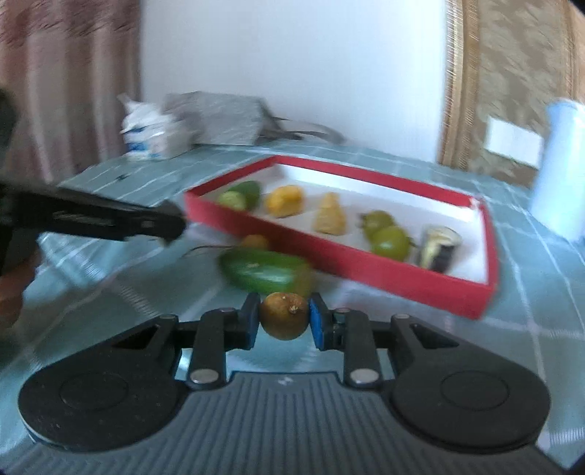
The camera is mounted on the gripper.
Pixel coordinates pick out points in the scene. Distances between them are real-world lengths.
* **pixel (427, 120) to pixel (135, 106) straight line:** 77.4 cm
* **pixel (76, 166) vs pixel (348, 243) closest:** pixel (348, 243)
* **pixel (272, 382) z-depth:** 5.5 cm
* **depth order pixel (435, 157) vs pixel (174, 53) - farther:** pixel (174, 53)
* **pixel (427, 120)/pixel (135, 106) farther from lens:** pixel (427, 120)
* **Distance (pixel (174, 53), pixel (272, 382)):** 124.4 cm
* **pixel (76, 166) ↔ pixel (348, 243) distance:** 115.4 cm
